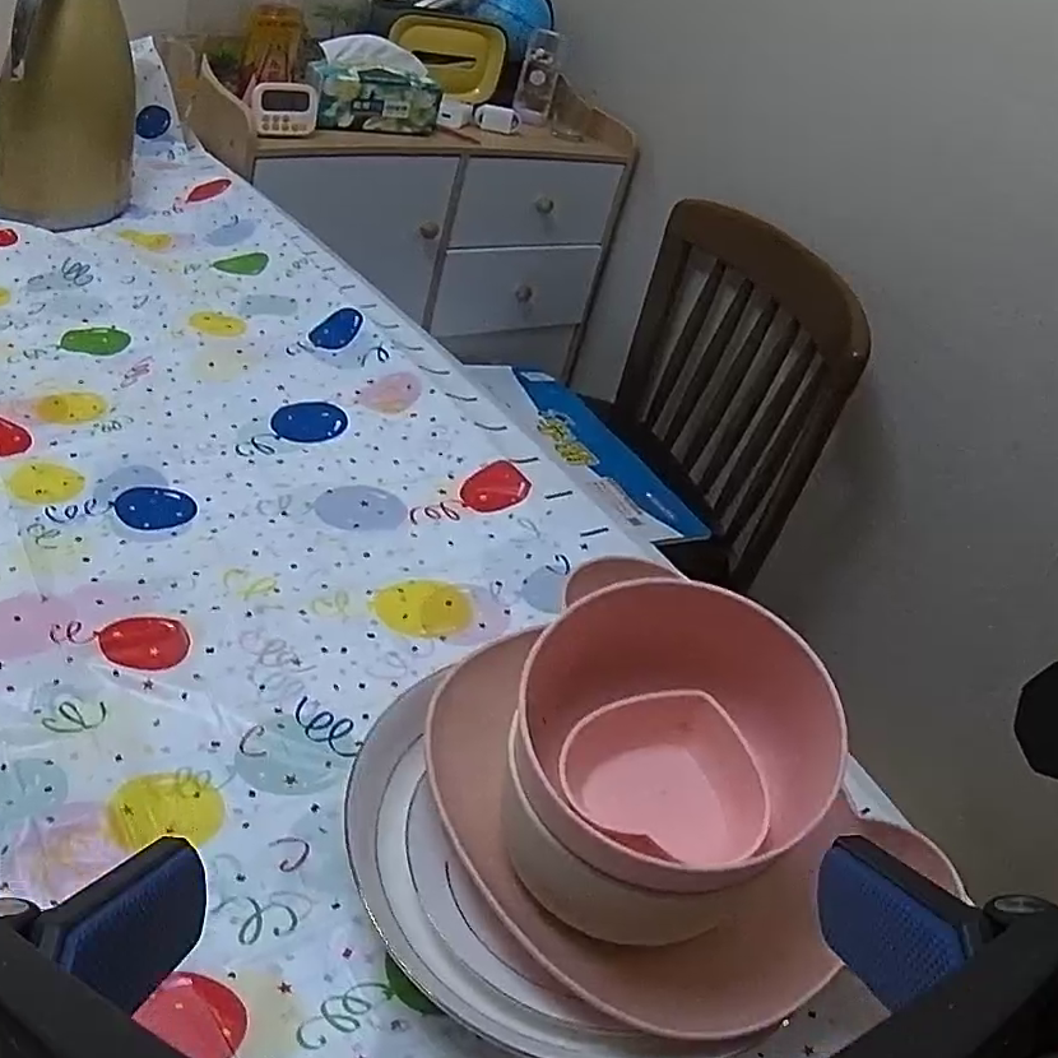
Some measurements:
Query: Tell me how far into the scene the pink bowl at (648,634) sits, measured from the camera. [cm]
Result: 33.9 cm.
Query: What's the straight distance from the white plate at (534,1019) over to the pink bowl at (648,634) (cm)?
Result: 14.1 cm.
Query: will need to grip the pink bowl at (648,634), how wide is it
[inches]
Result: 4.3 in.
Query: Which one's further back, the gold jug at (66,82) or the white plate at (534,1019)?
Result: The gold jug.
